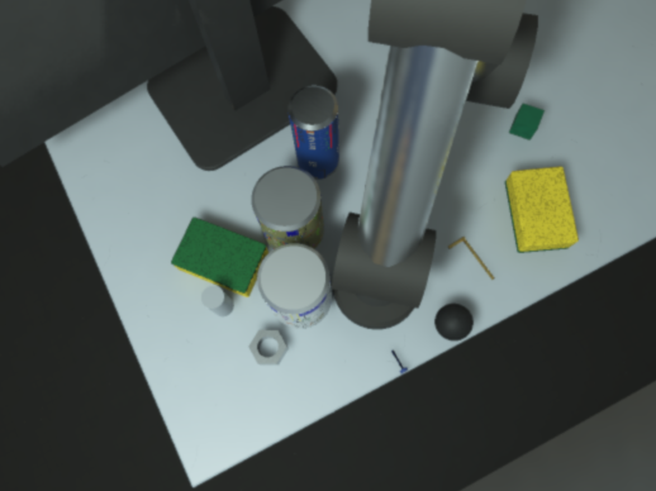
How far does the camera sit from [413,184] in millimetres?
424

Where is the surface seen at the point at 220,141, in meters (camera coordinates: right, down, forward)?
(-0.139, -0.135, 0.705)

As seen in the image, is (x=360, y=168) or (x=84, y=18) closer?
(x=84, y=18)

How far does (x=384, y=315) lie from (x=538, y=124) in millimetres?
305

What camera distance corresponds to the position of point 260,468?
1.451 meters

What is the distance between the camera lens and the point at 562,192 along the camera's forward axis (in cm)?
64.9

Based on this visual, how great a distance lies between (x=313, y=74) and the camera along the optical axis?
0.729 metres

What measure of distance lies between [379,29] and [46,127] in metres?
0.412

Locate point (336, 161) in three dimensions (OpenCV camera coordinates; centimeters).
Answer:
(1.0, -10.3, 67.2)

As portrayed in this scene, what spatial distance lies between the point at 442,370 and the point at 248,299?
3.274ft

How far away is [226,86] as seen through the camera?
66.4cm

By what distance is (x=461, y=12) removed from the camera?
318 mm

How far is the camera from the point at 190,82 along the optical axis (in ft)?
2.398

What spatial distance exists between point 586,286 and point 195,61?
129.2cm

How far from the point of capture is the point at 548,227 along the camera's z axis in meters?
0.637

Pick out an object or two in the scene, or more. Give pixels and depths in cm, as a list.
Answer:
- monitor (103, 42): 53.4 cm
- sponge (541, 210): 64.3 cm
- block (526, 122): 67.9 cm
